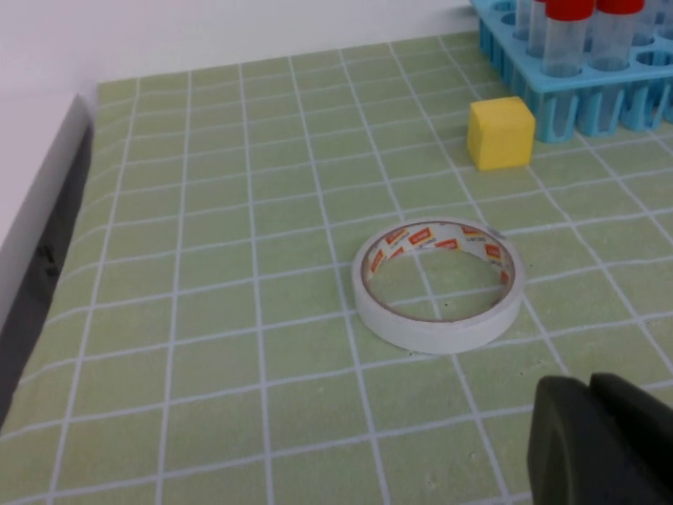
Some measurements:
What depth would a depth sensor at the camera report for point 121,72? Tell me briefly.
The depth of point 121,72 is 65.5 centimetres.
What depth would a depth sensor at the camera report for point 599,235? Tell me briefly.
From where the picture was taken, point 599,235 is about 39.6 centimetres away.
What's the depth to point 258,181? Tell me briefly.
From the lens, point 258,181 is about 48.5 centimetres away.
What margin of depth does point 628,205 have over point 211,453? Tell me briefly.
Depth-wise, point 628,205 exceeds point 211,453 by 11.3 centimetres.
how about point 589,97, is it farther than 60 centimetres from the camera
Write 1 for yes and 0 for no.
0
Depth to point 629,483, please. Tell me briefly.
Point 629,483 sits 7.9 centimetres from the camera.
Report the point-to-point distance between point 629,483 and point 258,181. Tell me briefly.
From point 629,483 to point 258,181 it is 42.6 centimetres.
